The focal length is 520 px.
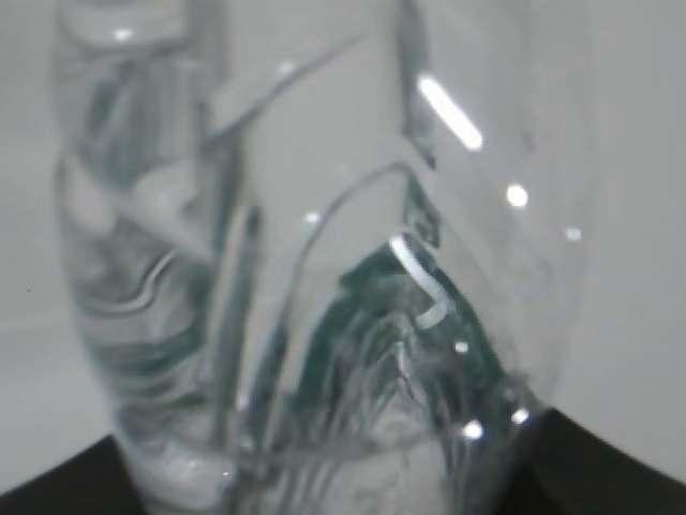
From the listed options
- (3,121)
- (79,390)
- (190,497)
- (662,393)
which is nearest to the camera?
(190,497)

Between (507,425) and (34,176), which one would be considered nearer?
(507,425)

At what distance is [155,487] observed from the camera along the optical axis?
2.59 inches

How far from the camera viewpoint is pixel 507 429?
81 millimetres

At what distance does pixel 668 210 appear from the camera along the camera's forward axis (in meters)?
0.369

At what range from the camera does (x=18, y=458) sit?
0.245 m

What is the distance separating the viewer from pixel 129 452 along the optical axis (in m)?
0.073

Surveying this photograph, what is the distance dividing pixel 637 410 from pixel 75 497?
401 mm

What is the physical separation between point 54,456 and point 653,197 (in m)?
0.398

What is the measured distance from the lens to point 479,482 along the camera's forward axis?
0.091 metres

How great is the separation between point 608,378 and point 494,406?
342mm

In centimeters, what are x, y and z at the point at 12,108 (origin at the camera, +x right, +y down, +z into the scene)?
(-13.6, -5.3, 21.7)

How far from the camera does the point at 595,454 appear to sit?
0.071m

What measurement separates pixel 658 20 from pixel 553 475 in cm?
41.3

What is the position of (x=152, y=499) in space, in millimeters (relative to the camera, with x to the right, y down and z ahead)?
(-23, 31, 64)

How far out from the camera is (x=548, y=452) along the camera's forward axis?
71 millimetres

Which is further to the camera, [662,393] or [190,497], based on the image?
[662,393]
